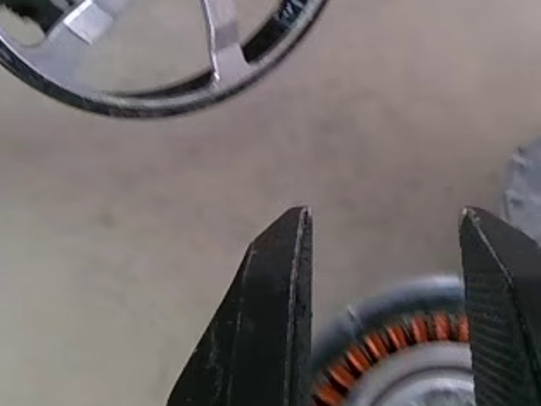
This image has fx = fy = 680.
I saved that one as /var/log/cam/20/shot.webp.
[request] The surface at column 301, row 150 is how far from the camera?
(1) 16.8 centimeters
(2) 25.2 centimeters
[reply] 2
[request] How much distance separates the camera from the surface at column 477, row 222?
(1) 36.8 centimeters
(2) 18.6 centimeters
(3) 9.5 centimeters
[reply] 3
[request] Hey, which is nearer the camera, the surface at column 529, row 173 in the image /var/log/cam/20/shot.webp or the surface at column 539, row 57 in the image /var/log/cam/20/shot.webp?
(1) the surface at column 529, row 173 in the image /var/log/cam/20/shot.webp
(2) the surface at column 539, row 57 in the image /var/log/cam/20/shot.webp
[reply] 1
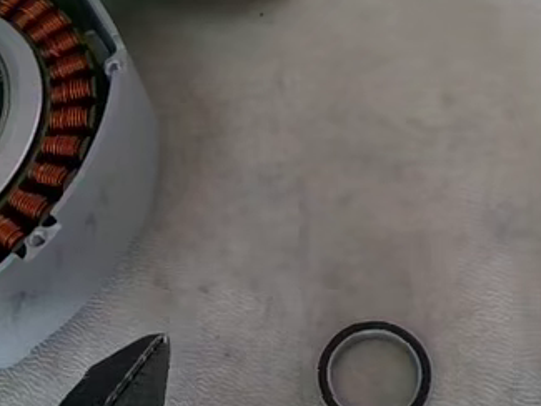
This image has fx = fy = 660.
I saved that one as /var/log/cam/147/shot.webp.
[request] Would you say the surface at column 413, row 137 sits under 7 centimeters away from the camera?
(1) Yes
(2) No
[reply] 2
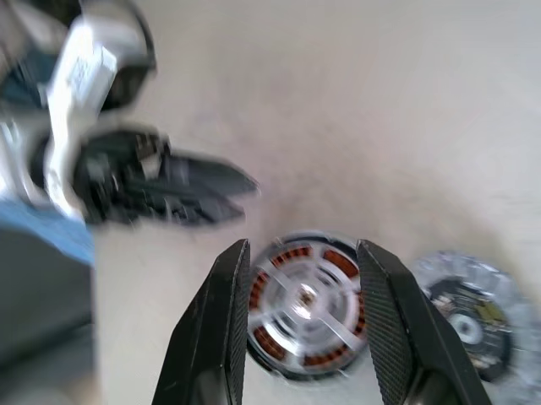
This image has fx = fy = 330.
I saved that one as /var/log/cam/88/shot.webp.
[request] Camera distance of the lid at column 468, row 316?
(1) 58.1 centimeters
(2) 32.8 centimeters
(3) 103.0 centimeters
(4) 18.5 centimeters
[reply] 4
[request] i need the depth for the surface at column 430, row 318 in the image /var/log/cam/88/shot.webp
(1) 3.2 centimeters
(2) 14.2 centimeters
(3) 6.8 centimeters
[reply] 3
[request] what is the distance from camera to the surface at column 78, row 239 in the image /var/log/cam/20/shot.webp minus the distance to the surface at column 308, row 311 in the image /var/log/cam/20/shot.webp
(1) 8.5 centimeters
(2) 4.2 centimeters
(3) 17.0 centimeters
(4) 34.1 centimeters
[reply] 3
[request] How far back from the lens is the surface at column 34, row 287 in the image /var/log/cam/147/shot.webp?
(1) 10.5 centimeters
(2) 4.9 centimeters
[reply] 1
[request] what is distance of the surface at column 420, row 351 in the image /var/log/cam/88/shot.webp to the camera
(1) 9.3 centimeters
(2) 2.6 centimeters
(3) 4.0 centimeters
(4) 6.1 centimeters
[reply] 4
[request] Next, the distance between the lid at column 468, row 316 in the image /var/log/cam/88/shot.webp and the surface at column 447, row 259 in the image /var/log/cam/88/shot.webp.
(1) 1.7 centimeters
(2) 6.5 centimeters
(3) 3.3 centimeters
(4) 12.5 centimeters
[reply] 3
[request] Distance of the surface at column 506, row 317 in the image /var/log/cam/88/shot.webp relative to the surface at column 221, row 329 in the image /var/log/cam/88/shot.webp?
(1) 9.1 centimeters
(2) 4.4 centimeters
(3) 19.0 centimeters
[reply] 3
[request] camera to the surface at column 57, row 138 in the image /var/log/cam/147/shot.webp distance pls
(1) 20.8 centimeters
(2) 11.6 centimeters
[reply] 2
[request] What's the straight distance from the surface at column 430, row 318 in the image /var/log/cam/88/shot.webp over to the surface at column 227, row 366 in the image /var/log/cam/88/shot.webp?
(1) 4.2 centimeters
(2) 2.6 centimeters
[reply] 1
